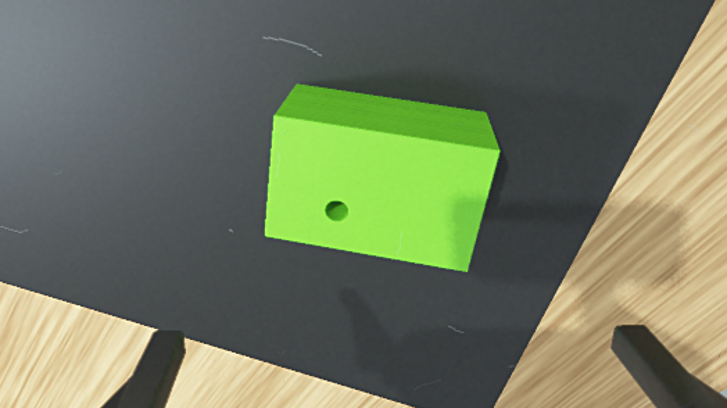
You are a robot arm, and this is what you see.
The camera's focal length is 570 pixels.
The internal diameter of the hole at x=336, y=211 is 1 cm.
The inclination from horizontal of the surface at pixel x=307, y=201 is 0 degrees.
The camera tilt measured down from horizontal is 63 degrees.
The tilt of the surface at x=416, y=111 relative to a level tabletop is 90 degrees.
